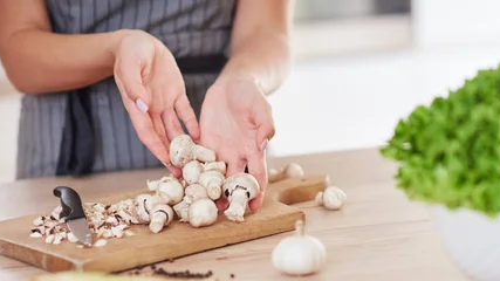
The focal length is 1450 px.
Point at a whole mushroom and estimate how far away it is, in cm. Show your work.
Pixel: (187, 151)
Endpoints: (169, 148), (214, 156)
Span in the image = sqrt((214 - 169)^2 + (156 - 148)^2) = 46 px
True span ≈ 5.9 cm
Distance = focal length * true span / span in the image = 1450 * 5.9 / 46 = 186.0 cm
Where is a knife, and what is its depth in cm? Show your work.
Pixel: (74, 214)
Endpoints: (61, 186), (89, 246)
Span in the image = sqrt((89 - 61)^2 + (246 - 186)^2) = 66 px
True span ≈ 7.8 cm
Distance = focal length * true span / span in the image = 1450 * 7.8 / 66 = 171.4 cm
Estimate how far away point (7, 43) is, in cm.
223.7
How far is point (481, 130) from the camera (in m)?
1.329
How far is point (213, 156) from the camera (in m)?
1.863
